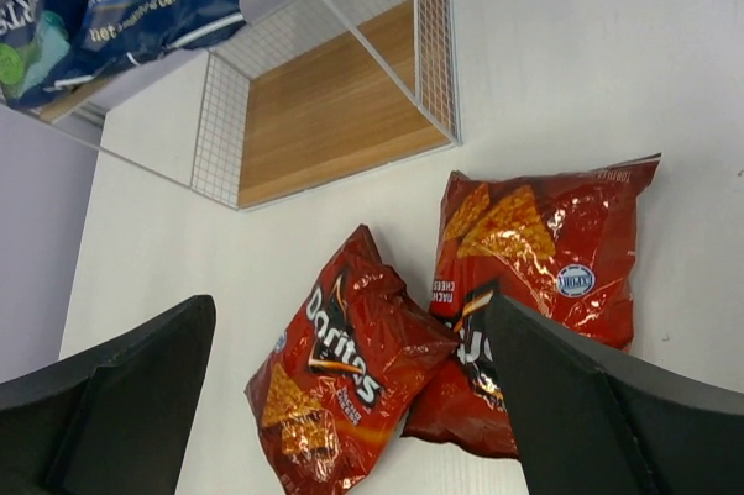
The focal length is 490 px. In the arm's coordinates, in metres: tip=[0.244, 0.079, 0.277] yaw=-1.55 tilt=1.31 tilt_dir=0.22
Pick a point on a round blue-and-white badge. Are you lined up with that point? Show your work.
Round blue-and-white badge: at (575, 278)
Where the gripper would land, going straight down: (565, 377)
Gap right in the picture ≈ 0.026 m
Gap up in the picture ≈ 0.058 m
Picture right, in the arm's axes = (cos(yaw), sin(yaw)) = (cos(-1.55), sin(-1.55)) = (0.021, -1.000)
Picture up, in the arm's axes = (-sin(yaw), cos(yaw)) = (1.000, 0.021)
Move = gap right × picture right + gap up × picture up = 0.026 × (0.021, -1.000) + 0.058 × (1.000, 0.021) = (0.059, -0.025) m
Target = tip + move = (0.244, 0.079) + (0.059, -0.025) = (0.303, 0.054) m
Distance to move = √(0.059² + (-0.025)²) = 0.064 m
Lined up (within 0.02 m)? 0.064 ≥ 0.02, so no
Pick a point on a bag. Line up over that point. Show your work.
Bag: at (544, 241)
Where the gripper would land, going straight down: (565, 377)
Gap right in the picture ≈ 0.014 m, ignoring height (the point only appears left of the landing spot because of the viewpoint)
Gap up in the picture ≈ 0.083 m
Picture right, in the arm's axes = (cos(yaw), sin(yaw)) = (cos(-1.55), sin(-1.55)) = (0.021, -1.000)
Picture up, in the arm's axes = (-sin(yaw), cos(yaw)) = (1.000, 0.021)
Move = gap right × picture right + gap up × picture up = 0.014 × (0.021, -1.000) + 0.083 × (1.000, 0.021) = (0.083, -0.012) m
Target = tip + move = (0.244, 0.079) + (0.083, -0.012) = (0.327, 0.067) m
Distance to move = √(0.083² + (-0.012)²) = 0.084 m
Already lined up (within 0.02 m)? 0.084 ≥ 0.02, so no
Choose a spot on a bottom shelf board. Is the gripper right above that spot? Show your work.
Bottom shelf board: at (330, 117)
Where the gripper would land, going straight down: (565, 377)
Gap right in the picture ≈ -0.204 m
Gap up in the picture ≈ 0.298 m
Picture right, in the arm's axes = (cos(yaw), sin(yaw)) = (cos(-1.55), sin(-1.55)) = (0.021, -1.000)
Picture up, in the arm's axes = (-sin(yaw), cos(yaw)) = (1.000, 0.021)
Move = gap right × picture right + gap up × picture up = -0.204 × (0.021, -1.000) + 0.298 × (1.000, 0.021) = (0.294, 0.210) m
Target = tip + move = (0.244, 0.079) + (0.294, 0.210) = (0.538, 0.289) m
Distance to move = √(0.294² + 0.210²) = 0.361 m
Lined up (within 0.02 m)? 0.361 ≥ 0.02, so no
